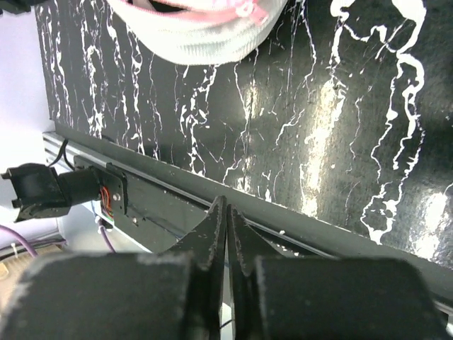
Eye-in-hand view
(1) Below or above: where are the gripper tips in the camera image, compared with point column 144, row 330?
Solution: above
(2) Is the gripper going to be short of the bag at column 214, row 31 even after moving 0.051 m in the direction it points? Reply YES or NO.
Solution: YES
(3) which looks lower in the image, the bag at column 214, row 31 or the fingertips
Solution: the fingertips
